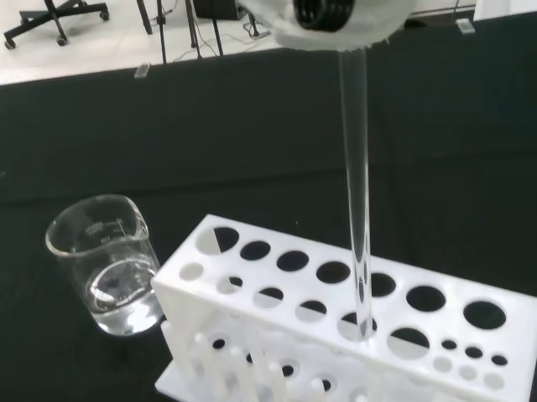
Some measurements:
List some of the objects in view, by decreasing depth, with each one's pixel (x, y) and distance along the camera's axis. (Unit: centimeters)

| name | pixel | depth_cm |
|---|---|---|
| clear glass beaker | [101, 243] | 43.2 |
| white plastic test tube rack | [254, 314] | 30.5 |

